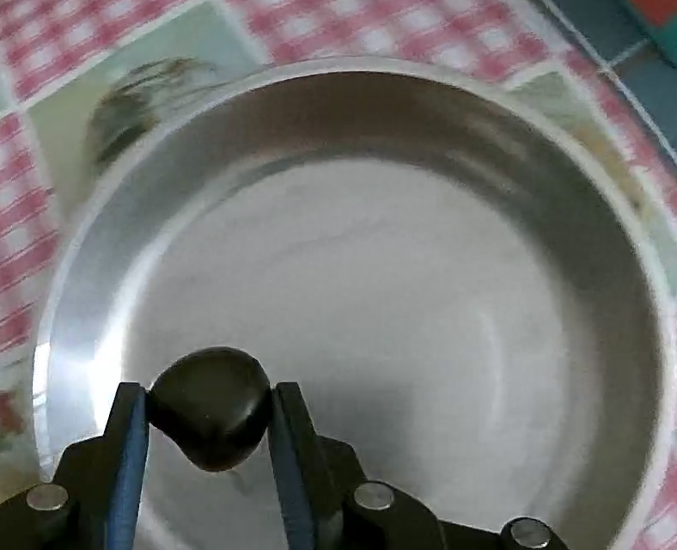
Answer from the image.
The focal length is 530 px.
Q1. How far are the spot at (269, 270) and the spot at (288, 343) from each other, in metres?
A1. around 0.030 metres

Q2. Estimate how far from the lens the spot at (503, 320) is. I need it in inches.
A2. around 7.8 inches

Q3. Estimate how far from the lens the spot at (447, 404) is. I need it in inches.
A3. around 7.5 inches

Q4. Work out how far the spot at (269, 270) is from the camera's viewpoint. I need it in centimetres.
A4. around 20.6 centimetres

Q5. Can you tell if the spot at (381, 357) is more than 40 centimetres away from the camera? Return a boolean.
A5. false

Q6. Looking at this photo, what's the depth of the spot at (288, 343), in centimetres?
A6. around 19.9 centimetres

